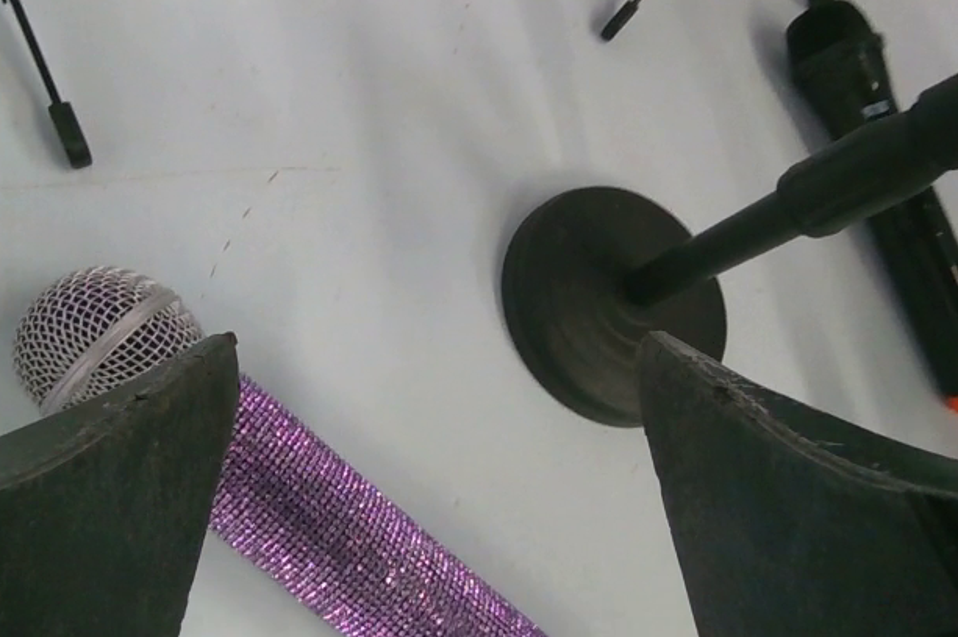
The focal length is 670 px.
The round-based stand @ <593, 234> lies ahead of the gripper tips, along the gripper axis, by 12.0 centimetres.
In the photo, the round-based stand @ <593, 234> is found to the right of the gripper.
